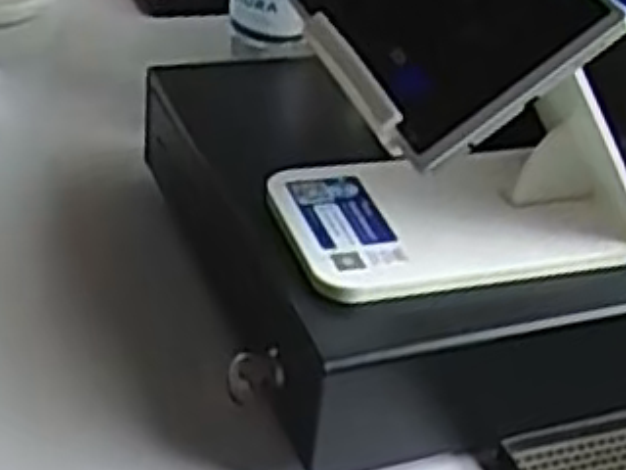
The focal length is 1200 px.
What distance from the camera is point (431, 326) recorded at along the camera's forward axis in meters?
0.626

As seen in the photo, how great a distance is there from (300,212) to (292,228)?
18mm

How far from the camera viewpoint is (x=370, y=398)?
0.614m

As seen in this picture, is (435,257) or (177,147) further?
(177,147)

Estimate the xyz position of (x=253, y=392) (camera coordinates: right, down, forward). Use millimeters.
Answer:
(-32, 86, 666)

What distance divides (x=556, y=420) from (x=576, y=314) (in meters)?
0.074

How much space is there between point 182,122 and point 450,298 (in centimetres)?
28.0

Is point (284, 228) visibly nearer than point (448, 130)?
No

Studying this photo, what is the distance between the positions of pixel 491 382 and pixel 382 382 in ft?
0.253

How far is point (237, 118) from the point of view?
845 mm

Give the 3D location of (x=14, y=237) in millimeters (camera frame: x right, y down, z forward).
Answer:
(-197, 2, 829)

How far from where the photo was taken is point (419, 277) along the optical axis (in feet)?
2.105

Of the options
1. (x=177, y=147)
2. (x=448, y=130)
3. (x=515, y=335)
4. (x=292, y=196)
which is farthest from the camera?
(x=177, y=147)

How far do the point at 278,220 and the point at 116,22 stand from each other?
1.672 feet

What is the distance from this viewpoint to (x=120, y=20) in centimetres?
113.7

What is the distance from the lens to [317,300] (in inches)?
24.80

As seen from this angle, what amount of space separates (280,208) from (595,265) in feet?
0.598

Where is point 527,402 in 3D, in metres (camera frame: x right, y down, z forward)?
(0.121, 0.095, 0.676)

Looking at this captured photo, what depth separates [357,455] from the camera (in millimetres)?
631

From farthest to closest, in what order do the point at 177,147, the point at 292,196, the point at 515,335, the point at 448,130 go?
the point at 177,147
the point at 292,196
the point at 515,335
the point at 448,130

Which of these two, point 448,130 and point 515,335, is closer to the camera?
point 448,130

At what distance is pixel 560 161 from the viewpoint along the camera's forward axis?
704 millimetres

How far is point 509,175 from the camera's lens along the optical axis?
0.727m
